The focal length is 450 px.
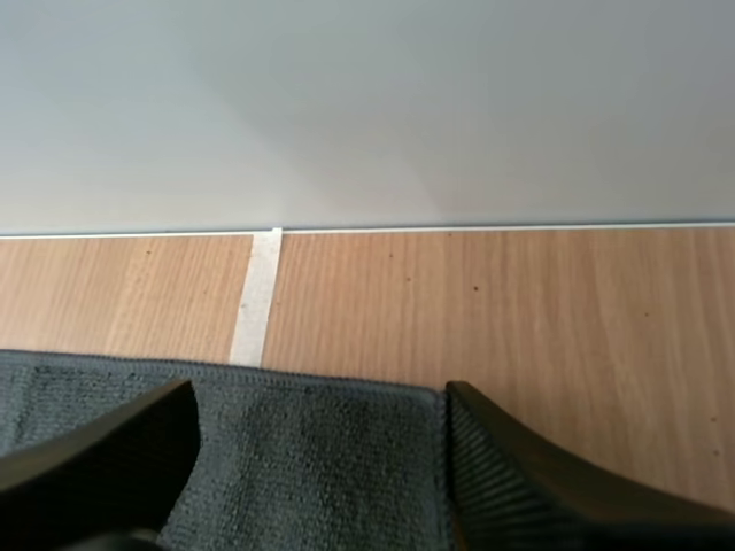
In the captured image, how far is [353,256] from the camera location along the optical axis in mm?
146

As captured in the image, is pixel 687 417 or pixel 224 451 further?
pixel 224 451

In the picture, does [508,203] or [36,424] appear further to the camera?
[36,424]

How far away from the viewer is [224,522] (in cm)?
12.9

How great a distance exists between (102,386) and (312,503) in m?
0.088

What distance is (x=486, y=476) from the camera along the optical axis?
0.274 ft

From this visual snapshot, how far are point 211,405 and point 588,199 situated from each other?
0.129 m

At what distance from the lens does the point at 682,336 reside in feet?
0.370

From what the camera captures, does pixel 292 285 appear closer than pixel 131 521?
No

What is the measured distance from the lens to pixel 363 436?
0.127 metres

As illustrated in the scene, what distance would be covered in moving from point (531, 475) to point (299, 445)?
81 millimetres

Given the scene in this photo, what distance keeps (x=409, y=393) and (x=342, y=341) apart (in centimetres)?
2.6

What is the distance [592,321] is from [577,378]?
0.63 inches

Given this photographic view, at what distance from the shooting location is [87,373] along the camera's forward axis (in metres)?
0.159

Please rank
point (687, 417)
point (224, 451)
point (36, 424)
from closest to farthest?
1. point (687, 417)
2. point (224, 451)
3. point (36, 424)

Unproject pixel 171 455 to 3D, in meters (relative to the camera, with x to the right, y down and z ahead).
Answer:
(-0.047, 0.041, 0.102)

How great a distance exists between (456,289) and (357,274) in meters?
0.032

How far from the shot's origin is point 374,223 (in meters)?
0.146

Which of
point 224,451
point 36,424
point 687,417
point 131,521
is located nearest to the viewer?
point 131,521

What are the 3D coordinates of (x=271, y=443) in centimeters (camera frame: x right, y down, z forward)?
(-3.0, 4.9, 13.3)

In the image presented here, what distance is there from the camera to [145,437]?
0.298ft

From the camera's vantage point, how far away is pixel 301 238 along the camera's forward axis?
15.3 centimetres

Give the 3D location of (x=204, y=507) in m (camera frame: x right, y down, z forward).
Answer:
(-0.050, 0.069, 0.132)
